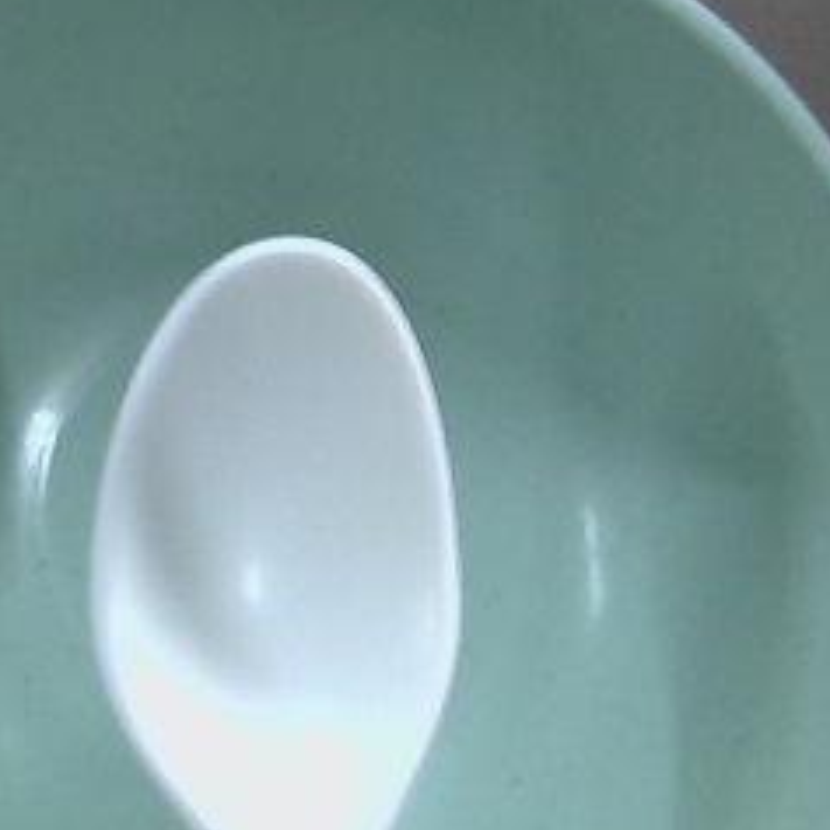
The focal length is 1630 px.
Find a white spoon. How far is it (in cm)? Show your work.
Position in the image: (281, 590)
Edge pixels: (134, 745), (429, 745)
Size in pixels = 429 - 134 = 295 px
True size ~ 3.1 cm
Distance from the camera = focal length * true size / size in pixels = 1630 * 3.1 / 295 = 17.1 cm
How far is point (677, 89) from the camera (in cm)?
18.2
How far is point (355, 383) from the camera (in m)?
0.183
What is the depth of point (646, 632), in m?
0.209
